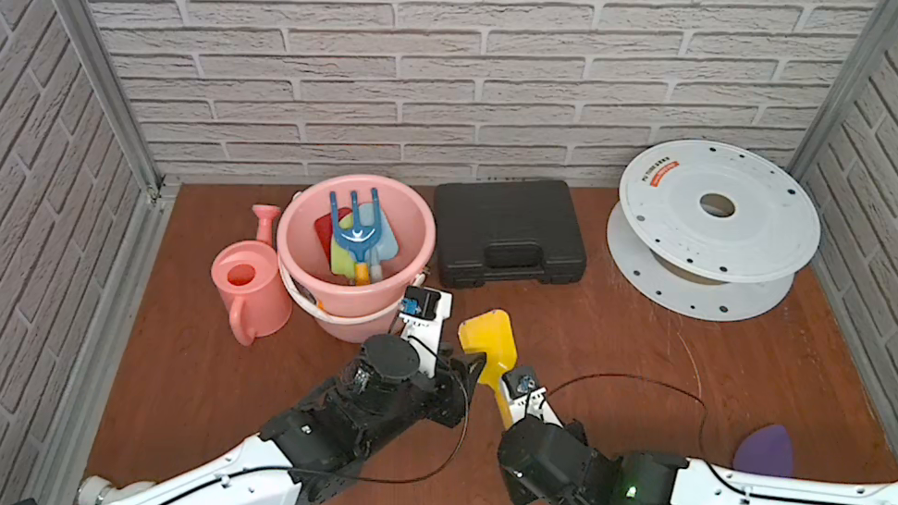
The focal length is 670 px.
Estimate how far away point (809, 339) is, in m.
1.028
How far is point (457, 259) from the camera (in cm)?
104.6
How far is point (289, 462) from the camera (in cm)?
56.8
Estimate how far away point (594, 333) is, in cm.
103.3
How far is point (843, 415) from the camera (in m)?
0.949
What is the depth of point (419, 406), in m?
0.684
